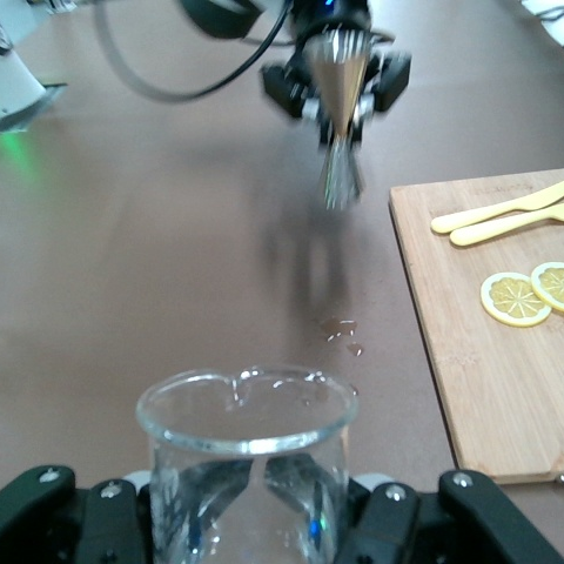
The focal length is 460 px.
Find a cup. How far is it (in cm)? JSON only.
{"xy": [246, 454], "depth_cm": 10.7}
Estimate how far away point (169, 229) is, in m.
0.548
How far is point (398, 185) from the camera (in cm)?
55.0
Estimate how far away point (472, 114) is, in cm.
64.1
